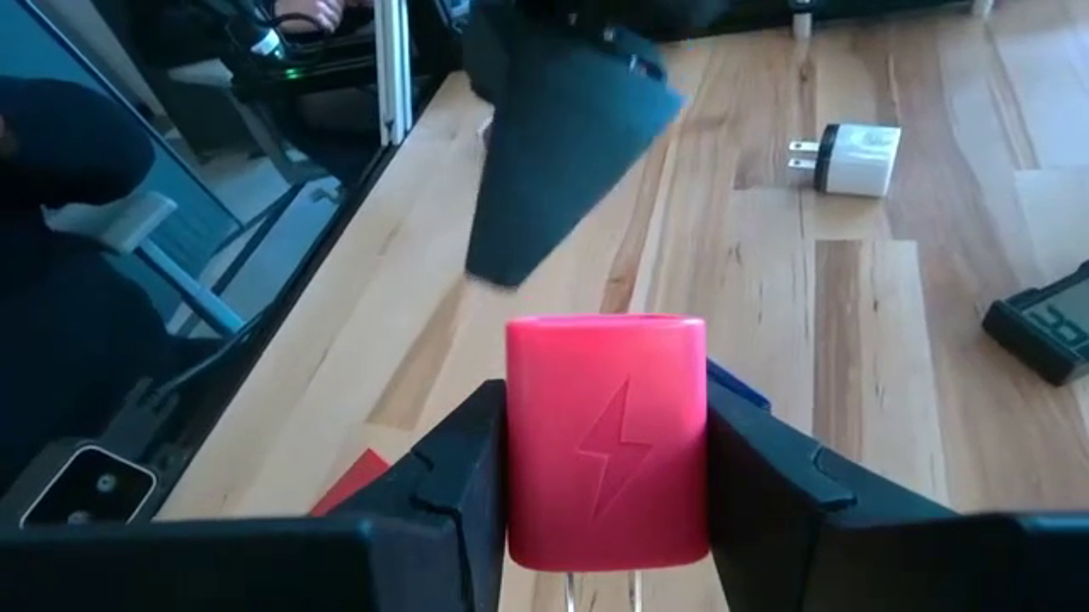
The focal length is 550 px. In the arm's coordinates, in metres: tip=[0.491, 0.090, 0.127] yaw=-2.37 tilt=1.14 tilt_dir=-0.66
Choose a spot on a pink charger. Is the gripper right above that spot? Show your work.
Pink charger: pixel (606, 437)
Spot straight below the gripper: (608, 400)
Offset right in the image ≈ 0.003 m
Offset up in the image ≈ -0.018 m
Image right, in the arm's axes = (cos(yaw), sin(yaw)) = (cos(-2.37), sin(-2.37)) = (-0.717, -0.697)
Image up, in the arm's axes = (-sin(yaw), cos(yaw)) = (0.697, -0.717)
Move = offset right · image right + offset up · image up = 0.003 · (-0.717, -0.697) + (-0.018) · (0.697, -0.717) = (-0.015, 0.011) m
Goal = tip + move = (0.491, 0.090) + (-0.015, 0.011) = (0.476, 0.101) m
Distance to move = √((-0.015)² + 0.011²) = 0.019 m
Lined up (within 0.02 m)? 0.019 < 0.02, so yes
